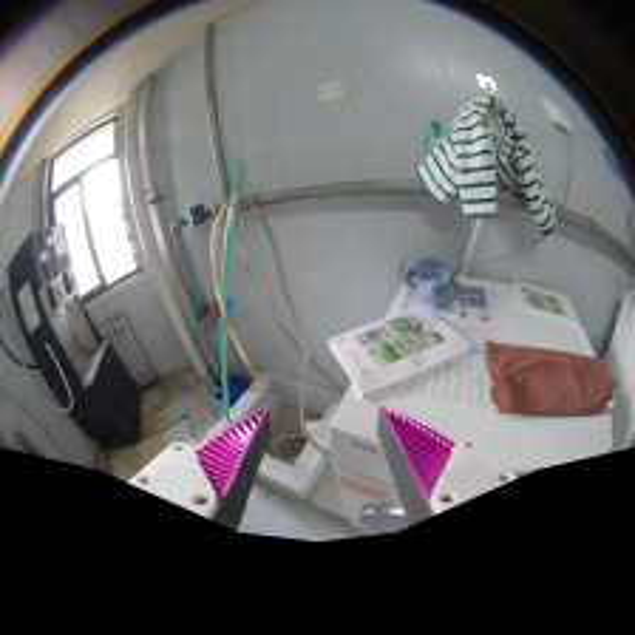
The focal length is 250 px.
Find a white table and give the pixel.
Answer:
(554, 333)

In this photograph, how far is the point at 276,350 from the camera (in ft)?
4.470

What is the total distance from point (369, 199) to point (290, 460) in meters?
1.274

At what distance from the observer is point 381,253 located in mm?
798

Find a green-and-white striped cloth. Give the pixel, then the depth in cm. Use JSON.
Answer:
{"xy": [491, 163], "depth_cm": 33.0}

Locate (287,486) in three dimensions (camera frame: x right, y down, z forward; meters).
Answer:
(-0.130, 0.730, 0.880)

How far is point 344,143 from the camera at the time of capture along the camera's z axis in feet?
2.146

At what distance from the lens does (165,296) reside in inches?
60.06

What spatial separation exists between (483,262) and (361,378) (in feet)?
1.849

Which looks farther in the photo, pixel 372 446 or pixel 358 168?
pixel 358 168

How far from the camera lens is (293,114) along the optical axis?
659 mm

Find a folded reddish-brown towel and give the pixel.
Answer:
[528, 378]

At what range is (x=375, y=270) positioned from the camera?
33.12 inches

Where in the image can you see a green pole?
(228, 256)

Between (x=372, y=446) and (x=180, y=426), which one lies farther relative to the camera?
(x=180, y=426)

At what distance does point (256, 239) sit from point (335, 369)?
2.368ft

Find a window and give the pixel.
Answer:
(92,214)

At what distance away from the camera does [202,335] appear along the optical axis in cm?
162.3

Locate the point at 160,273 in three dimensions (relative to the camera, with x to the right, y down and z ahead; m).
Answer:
(-1.096, -0.300, 1.452)

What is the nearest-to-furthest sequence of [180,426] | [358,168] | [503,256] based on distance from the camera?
1. [503,256]
2. [358,168]
3. [180,426]

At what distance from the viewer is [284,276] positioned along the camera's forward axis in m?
1.056

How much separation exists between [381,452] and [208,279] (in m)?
1.397
